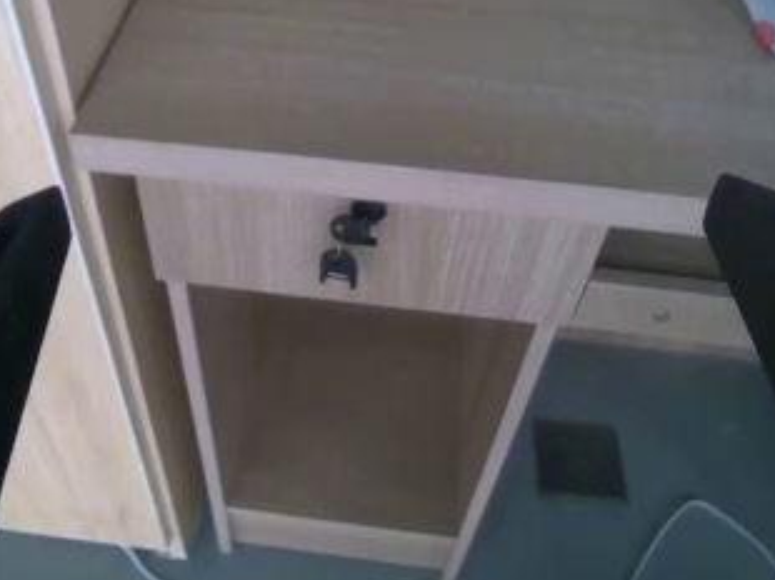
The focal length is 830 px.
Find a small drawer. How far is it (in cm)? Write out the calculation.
Position in the image: (461, 263)
Endpoints: (148, 230), (586, 275)
Span in pixels = √((586 - 148)² + (275 - 230)²) = 440 px
Real span ≈ 26.5 cm
Depth = focal length · real span / span in pixels = 830 · 26.5 / 440 = 50.0 cm
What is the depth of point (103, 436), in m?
0.687
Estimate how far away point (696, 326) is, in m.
0.512
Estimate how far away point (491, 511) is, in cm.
95.3
